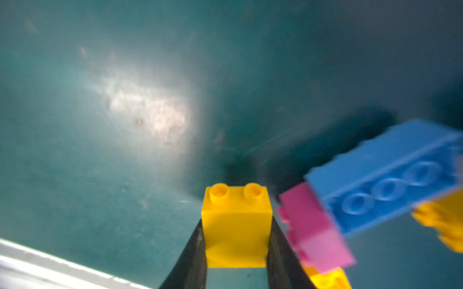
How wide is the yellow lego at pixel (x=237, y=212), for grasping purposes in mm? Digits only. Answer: 33
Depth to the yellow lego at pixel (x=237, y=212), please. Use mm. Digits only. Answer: 76
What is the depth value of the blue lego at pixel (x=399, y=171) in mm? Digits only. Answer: 84
